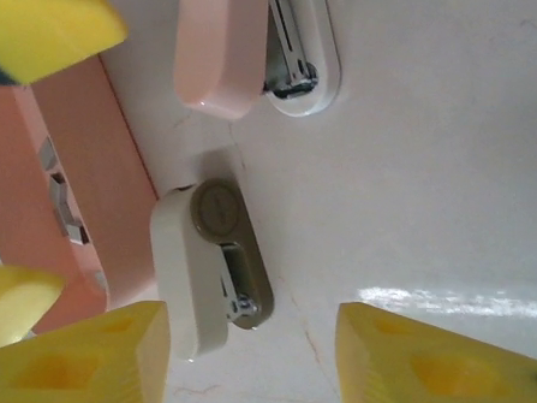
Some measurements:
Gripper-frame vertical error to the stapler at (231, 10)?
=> 2.0 in up
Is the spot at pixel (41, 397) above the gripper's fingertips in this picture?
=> no
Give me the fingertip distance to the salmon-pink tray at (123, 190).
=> about 5.6 in
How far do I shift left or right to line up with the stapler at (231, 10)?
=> 0.2 in to the left
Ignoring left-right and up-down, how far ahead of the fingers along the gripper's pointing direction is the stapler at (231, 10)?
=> about 2.3 in
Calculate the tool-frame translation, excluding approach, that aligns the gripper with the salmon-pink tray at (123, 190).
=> 2.4 in to the left, 1.7 in down
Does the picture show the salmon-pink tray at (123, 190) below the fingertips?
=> no
